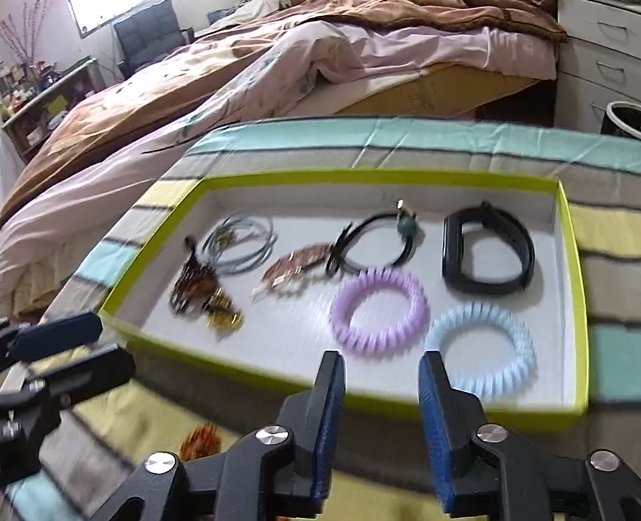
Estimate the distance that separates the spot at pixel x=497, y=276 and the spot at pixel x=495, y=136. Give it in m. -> 0.163 meters
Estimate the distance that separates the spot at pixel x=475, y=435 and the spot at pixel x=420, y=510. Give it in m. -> 0.085 meters
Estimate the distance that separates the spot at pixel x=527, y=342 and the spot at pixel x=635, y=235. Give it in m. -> 0.125 meters
